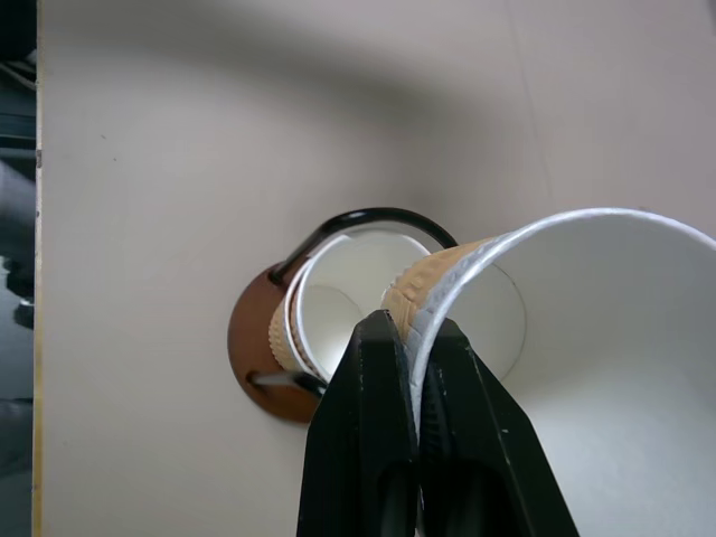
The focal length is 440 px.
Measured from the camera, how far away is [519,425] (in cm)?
6.3

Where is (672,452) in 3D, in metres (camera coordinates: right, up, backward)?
(0.072, -0.042, -0.099)

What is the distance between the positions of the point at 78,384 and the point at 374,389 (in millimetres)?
242

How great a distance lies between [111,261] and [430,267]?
0.24 meters

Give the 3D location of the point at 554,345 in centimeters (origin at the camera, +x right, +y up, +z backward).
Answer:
(5.8, -2.2, -12.6)

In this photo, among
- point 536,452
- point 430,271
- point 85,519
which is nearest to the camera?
point 536,452

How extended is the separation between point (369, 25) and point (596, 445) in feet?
1.23

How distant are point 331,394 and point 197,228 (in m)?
0.24

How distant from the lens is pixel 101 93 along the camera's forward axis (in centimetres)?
27.8

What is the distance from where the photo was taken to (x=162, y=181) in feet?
0.93

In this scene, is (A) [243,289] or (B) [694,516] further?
(A) [243,289]

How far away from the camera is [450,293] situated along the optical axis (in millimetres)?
72

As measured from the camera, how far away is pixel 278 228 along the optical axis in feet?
1.01

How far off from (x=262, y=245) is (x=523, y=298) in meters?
0.20

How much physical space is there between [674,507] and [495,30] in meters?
0.46

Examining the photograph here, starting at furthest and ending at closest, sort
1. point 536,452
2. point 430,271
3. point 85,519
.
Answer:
point 85,519 → point 430,271 → point 536,452

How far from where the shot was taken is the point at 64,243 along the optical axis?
0.25 m

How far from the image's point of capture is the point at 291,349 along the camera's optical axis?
0.21 meters

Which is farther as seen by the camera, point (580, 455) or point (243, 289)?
point (243, 289)

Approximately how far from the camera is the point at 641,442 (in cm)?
10.3

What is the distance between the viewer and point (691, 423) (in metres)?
0.10

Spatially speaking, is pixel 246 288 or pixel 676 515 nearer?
pixel 676 515

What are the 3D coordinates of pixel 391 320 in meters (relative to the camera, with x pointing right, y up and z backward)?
(0.007, -0.010, -0.084)
